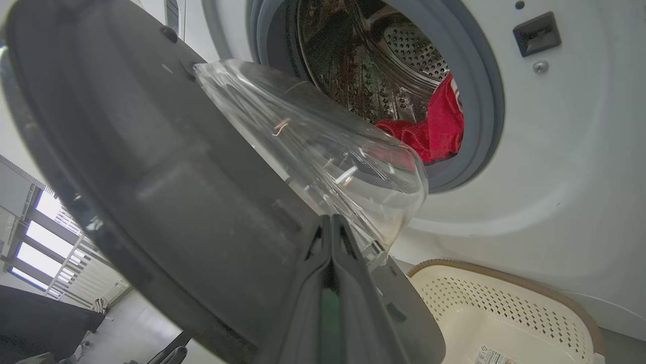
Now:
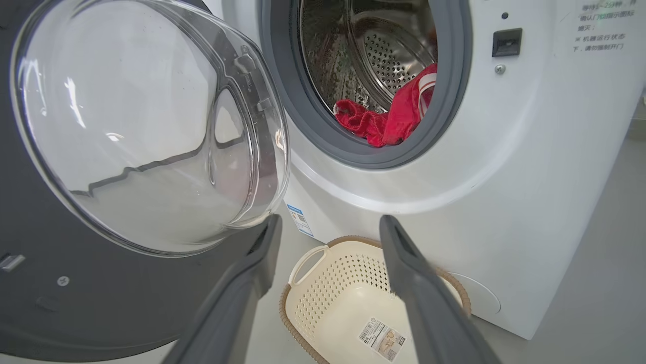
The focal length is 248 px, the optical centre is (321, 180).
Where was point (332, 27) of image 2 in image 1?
[348, 44]
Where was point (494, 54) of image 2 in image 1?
[525, 53]
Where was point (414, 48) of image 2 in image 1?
hidden
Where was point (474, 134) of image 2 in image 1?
[538, 144]
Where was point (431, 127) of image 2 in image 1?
[477, 146]
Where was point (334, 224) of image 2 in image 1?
[412, 245]
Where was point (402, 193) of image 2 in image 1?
[473, 213]
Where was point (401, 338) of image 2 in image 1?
out of view
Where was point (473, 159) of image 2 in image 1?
[547, 172]
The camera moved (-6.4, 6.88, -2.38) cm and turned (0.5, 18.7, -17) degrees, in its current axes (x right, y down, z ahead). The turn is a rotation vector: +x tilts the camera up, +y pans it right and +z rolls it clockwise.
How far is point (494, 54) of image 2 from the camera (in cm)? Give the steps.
In image 1: (525, 53)
Lens distortion: too large to triangulate
Estimated depth ≈ 22.5 cm
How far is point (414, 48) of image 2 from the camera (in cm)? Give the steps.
In image 1: hidden, so can't triangulate
Estimated depth ≈ 62.4 cm
